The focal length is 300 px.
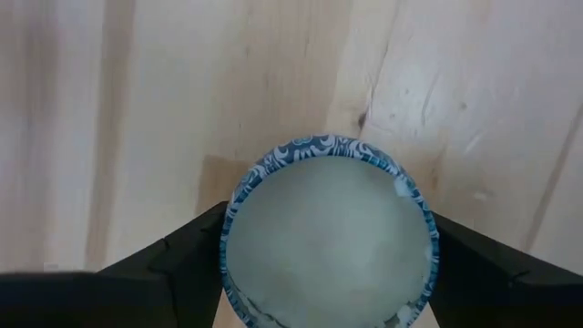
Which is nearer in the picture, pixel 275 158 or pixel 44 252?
pixel 275 158

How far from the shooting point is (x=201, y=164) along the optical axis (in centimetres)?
11.5

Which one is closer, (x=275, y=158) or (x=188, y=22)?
(x=275, y=158)

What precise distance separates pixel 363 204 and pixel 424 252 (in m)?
0.021

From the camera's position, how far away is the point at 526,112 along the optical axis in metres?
0.105

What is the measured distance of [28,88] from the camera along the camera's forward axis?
11.3 centimetres

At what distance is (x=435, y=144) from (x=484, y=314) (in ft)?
0.197

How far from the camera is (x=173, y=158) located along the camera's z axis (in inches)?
4.54

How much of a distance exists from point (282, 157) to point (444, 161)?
0.227ft

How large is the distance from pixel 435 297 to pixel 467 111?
0.065 meters

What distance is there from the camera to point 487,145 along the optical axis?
0.354ft

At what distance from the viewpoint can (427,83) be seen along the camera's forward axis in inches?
4.14

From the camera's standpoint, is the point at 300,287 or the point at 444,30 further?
the point at 444,30

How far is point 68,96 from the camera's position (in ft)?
0.371

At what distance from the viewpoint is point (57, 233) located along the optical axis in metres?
0.124

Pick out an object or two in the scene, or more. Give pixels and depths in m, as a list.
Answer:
- small blue-and-white patterned cup (329, 238): 0.079 m

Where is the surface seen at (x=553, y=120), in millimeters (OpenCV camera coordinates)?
(94, -16, 105)

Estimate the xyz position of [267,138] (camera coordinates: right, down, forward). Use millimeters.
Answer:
(-9, -10, 112)
